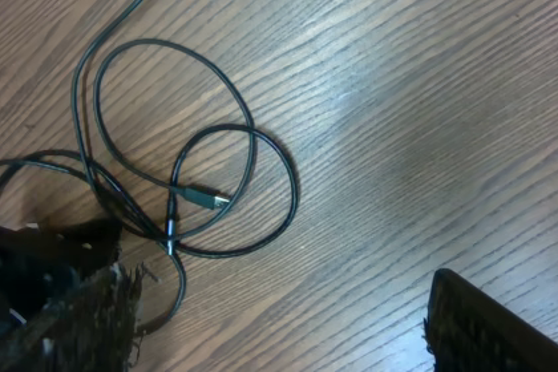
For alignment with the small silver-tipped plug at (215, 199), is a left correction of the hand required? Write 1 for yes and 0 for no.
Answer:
1
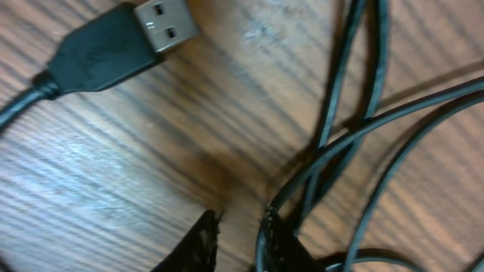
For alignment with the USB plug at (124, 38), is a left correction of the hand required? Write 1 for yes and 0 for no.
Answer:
1
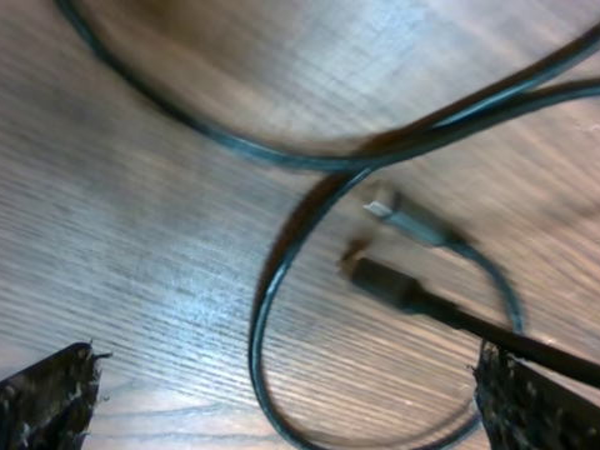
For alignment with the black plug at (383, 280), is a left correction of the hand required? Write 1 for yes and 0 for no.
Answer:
0
